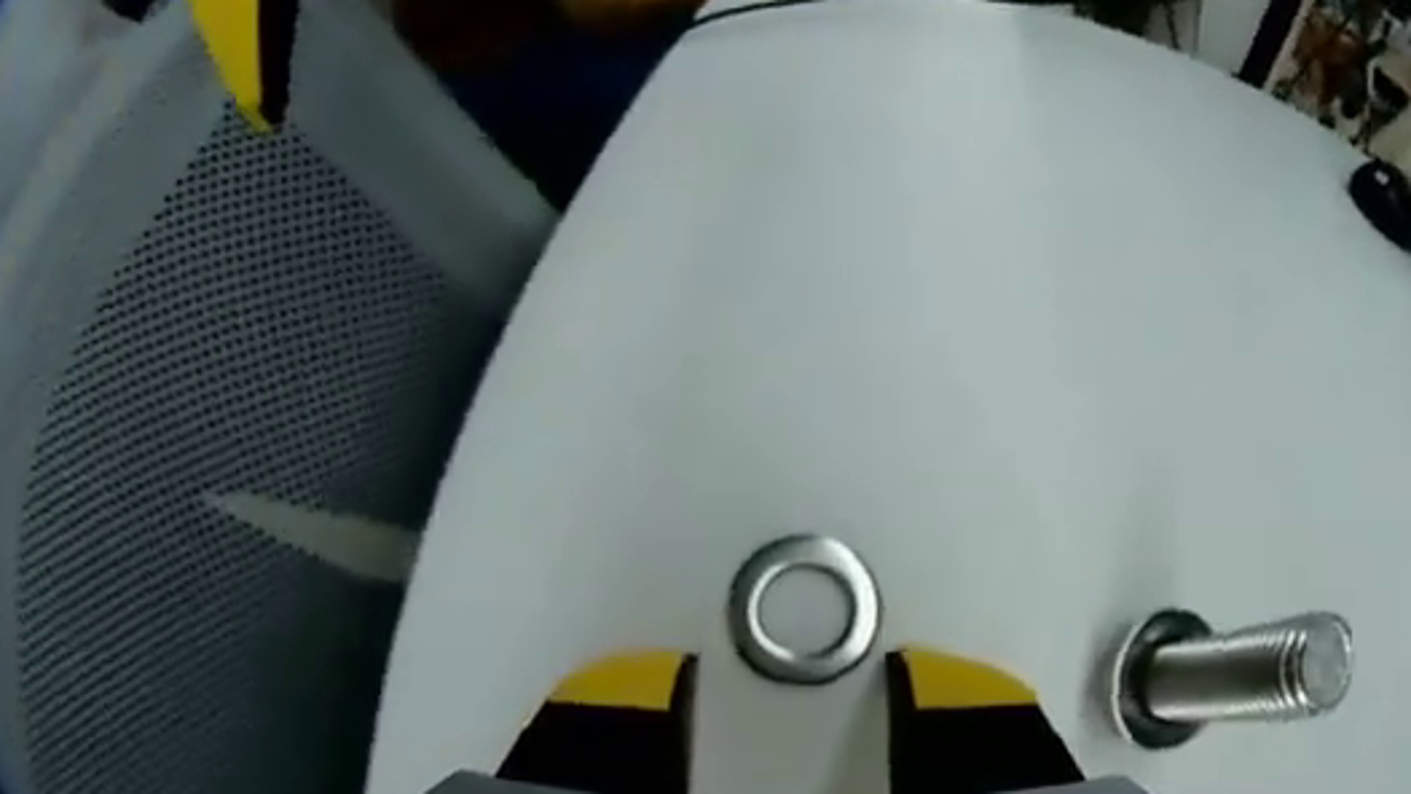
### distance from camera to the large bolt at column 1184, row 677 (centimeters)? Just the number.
8.6

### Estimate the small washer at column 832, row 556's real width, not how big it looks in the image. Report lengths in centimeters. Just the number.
3.5

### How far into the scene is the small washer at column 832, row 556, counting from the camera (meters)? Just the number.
0.131

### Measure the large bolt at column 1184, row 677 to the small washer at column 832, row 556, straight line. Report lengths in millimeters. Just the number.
87

